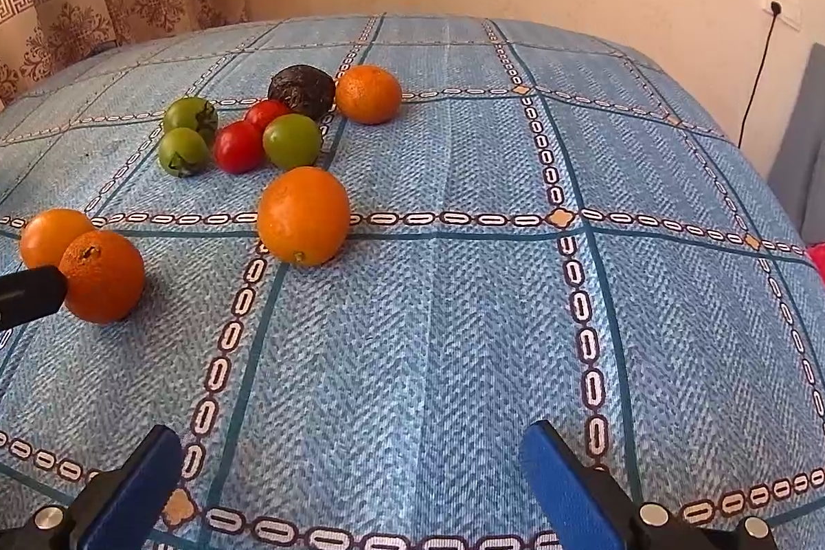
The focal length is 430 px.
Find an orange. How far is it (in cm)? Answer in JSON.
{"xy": [303, 223], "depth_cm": 14.8}
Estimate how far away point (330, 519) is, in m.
0.11
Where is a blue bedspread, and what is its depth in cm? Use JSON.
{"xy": [566, 248], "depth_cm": 15.4}
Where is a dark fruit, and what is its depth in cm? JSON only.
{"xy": [306, 90], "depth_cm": 21.9}
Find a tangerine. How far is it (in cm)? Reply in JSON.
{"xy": [367, 93], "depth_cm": 21.4}
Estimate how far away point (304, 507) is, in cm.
11.0
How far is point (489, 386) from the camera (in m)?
0.12
